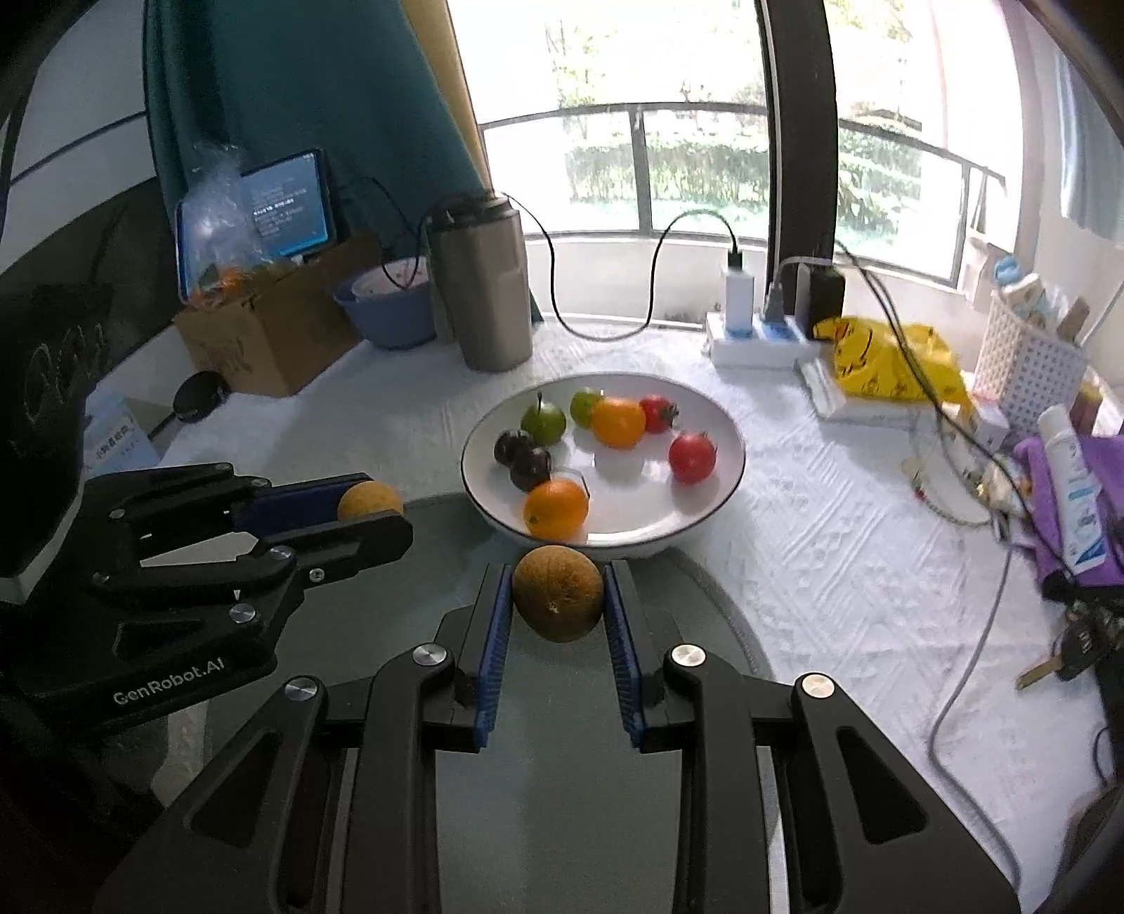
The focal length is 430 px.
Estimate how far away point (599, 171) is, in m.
1.572
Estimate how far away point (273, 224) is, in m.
0.435
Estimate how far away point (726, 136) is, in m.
1.302
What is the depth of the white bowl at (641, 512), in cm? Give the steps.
True size: about 17.1 cm
Opposite edges: (461, 467), (744, 467)
Size in the image = 744 - 461 = 283 px
Distance = focal length * true size / size in the image = 430 * 17.1 / 283 = 26.0 cm
